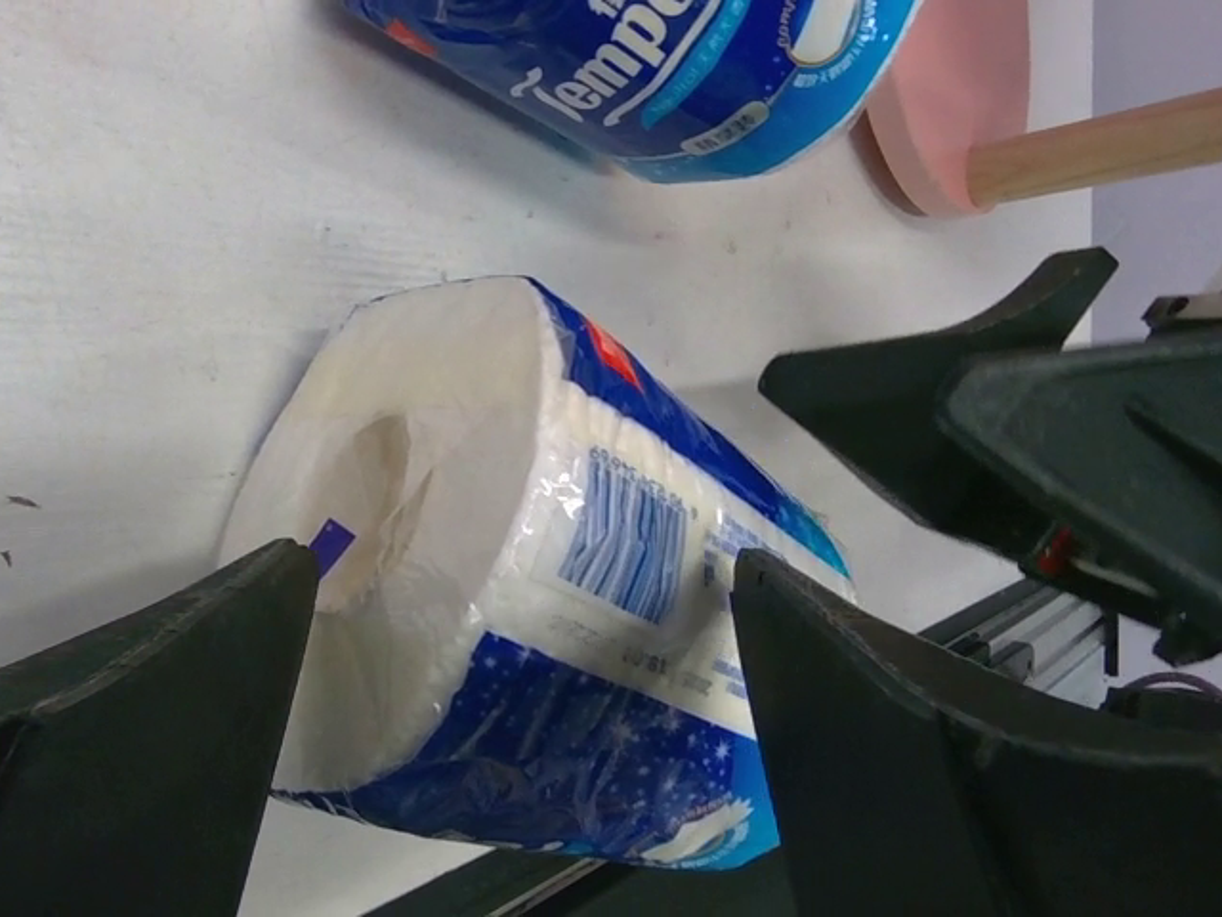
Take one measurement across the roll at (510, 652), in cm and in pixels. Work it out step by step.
Actual size ≈ 9.0 cm
Edges: (455, 838), (606, 335)
Size in pixels = sqrt((606 - 455)^2 + (838 - 335)^2) = 525 px
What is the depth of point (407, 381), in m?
0.155
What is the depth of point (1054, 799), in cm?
5.4
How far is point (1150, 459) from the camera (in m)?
0.156
